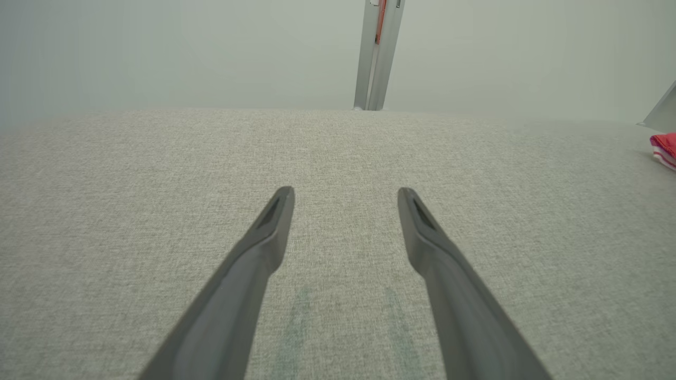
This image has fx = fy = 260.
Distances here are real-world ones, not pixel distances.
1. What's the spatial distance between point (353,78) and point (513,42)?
392 millimeters.
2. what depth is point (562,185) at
235 millimeters.
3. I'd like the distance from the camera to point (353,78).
614 millimeters.
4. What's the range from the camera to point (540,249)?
175 millimeters.
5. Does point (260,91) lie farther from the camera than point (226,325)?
Yes.
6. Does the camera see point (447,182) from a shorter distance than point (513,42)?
Yes.
